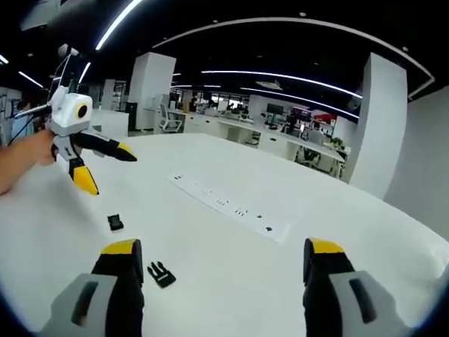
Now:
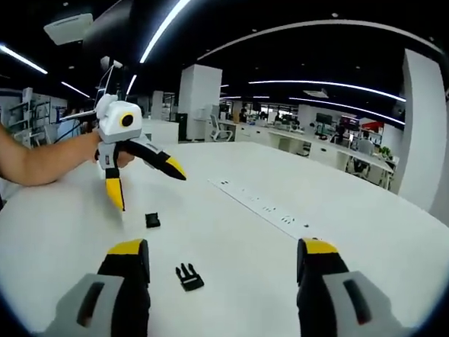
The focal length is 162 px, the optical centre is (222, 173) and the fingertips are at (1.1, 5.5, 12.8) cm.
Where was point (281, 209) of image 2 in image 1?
[234, 201]
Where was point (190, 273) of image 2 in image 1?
[161, 271]
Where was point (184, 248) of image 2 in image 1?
[152, 246]
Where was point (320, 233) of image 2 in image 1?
[274, 223]
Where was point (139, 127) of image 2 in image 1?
[89, 119]
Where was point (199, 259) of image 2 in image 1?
[169, 256]
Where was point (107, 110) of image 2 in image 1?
[63, 103]
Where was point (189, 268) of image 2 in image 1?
[159, 266]
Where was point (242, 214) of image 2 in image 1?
[198, 209]
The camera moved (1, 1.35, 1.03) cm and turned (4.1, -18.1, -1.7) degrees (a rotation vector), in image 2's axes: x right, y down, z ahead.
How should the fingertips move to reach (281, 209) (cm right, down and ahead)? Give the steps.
Same point in image 1: (234, 201)
Lens distortion: small
Without the rotation = (234, 201) rotated by (-4.1, 18.1, 1.7) degrees = (288, 217)
Disparity in y = 217 - 209 = 8 px, too small to triangulate
Depth by eye ≈ 27.6 cm
Right of the camera ≈ 10.6 cm
Down from the camera ≈ 6.4 cm
From the fingertips = (right, down, depth) - fingertips = (10.6, 6.4, 27.6) - (1.1, 5.5, 12.8) = (9.5, 0.9, 14.8) cm
Between the fingers? no
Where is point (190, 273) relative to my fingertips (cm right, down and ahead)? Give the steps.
Same point in image 1: (161, 271)
Lens distortion: too large to triangulate
Depth by eye ≈ 13.9 cm
Right of the camera ≈ -3.3 cm
Down from the camera ≈ 10.1 cm
From the fingertips = (right, down, depth) - fingertips = (-3.3, 10.1, 13.9) - (1.1, 5.5, 12.8) = (-4.4, 4.6, 1.1) cm
Between the fingers? no
